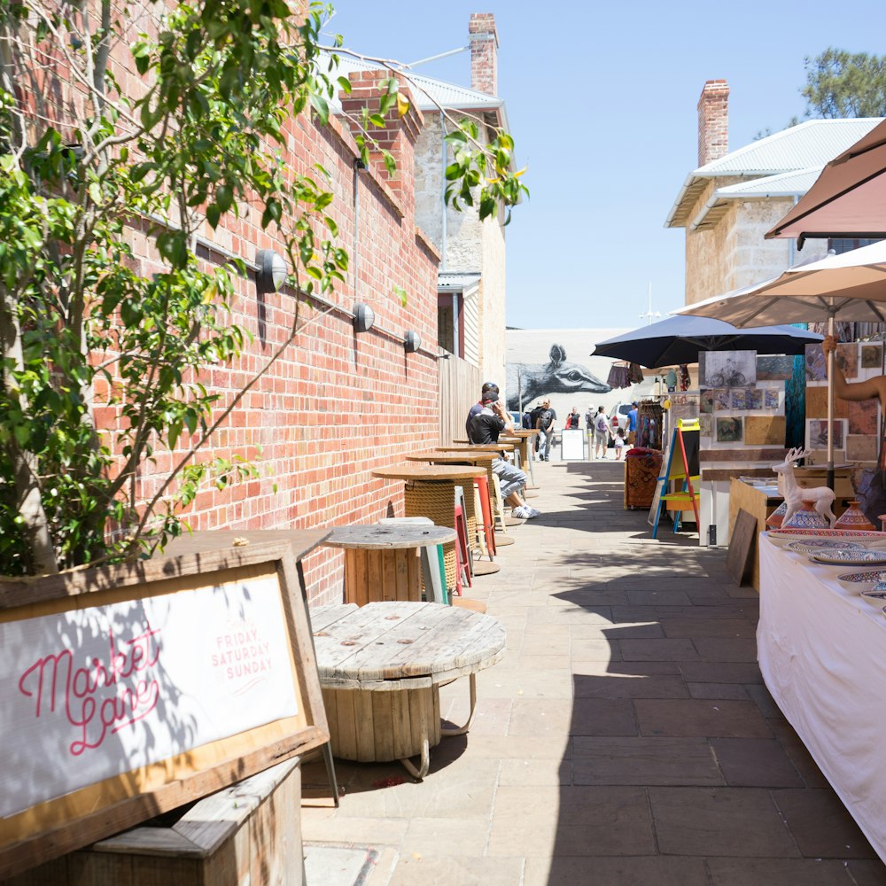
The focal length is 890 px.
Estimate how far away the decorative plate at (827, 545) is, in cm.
422.7
